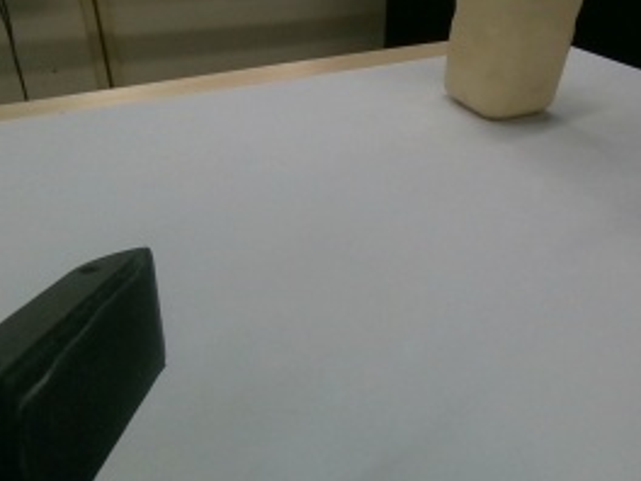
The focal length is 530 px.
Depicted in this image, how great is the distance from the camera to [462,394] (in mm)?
215

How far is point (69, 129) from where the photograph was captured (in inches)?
15.93

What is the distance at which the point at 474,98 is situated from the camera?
0.446 metres

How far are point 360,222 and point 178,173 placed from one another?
0.130m

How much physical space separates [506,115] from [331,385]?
0.322 m

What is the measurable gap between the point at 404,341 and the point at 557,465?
0.259 ft

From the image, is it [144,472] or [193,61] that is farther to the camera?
[193,61]

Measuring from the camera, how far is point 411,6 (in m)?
1.363

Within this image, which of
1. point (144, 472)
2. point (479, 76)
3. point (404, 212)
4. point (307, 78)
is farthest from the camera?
point (307, 78)

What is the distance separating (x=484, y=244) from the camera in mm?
302

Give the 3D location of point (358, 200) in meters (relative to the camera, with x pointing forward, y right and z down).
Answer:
(0.336, 0.024, -0.026)

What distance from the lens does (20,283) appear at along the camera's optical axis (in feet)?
0.868

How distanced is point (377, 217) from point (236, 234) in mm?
85

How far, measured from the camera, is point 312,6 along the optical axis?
1.716 meters

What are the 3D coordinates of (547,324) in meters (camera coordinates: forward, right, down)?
(0.249, 0.110, 0.041)

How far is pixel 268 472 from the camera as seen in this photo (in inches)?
7.37

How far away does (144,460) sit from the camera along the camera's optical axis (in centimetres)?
19.1

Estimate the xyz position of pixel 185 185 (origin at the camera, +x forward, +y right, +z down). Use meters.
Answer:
(0.344, -0.085, -0.035)

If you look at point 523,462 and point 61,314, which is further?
point 523,462

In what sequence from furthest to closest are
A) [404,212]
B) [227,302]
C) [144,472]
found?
[404,212], [227,302], [144,472]

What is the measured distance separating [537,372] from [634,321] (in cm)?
6.9

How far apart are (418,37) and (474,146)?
3.546 feet

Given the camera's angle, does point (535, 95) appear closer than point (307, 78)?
Yes
